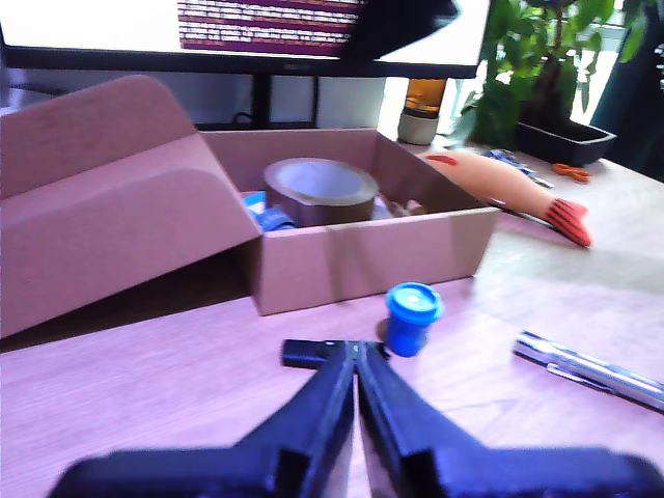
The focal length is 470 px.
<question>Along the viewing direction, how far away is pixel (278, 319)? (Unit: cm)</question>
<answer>About 33.4 cm</answer>
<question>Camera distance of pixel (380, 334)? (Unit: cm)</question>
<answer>About 33.6 cm</answer>
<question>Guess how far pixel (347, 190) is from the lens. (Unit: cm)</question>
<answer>About 43.1 cm</answer>
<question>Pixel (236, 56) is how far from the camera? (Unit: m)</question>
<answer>About 0.537 m</answer>
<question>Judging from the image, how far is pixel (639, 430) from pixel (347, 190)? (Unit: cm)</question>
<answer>About 28.4 cm</answer>
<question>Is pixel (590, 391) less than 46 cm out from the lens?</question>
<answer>Yes</answer>
